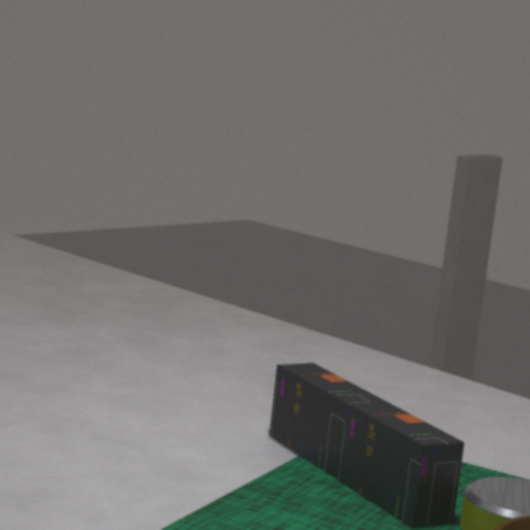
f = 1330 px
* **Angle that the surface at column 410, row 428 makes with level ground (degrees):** 0°
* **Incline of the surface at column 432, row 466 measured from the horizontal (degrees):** 90°
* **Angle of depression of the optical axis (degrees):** 11°
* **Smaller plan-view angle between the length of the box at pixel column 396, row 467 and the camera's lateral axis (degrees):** 60°
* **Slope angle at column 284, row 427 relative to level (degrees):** 90°
